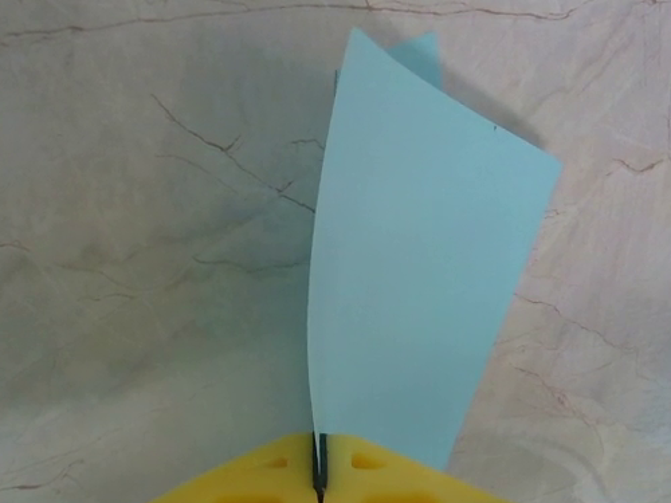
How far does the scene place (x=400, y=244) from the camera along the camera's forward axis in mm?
130

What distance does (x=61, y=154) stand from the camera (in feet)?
0.272

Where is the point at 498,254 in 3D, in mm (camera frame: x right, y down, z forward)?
(46, 1, 151)

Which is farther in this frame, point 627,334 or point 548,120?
point 627,334

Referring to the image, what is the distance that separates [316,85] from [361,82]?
0.035 ft

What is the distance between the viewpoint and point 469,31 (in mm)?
119

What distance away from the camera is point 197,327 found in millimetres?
108

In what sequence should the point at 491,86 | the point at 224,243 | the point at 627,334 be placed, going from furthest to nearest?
the point at 627,334, the point at 491,86, the point at 224,243

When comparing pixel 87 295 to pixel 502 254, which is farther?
pixel 502 254

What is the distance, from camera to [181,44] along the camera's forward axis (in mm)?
87

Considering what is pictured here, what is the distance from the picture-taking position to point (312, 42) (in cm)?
9.9

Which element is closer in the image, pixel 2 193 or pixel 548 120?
pixel 2 193

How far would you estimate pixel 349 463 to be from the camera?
78mm

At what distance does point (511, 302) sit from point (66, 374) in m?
0.126

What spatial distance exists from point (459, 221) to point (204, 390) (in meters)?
0.076

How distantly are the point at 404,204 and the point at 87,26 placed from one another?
7.5 cm

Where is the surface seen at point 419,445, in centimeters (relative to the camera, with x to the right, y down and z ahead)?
(2.6, 6.1, 16.4)

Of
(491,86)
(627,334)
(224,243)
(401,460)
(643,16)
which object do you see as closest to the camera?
(401,460)

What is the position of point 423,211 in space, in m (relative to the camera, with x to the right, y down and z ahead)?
(0.021, -0.010, 0.130)

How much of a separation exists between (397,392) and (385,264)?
0.138ft

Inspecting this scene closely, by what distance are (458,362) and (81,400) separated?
10.6 cm

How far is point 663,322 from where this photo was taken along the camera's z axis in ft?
0.759

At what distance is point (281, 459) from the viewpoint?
3.11 inches
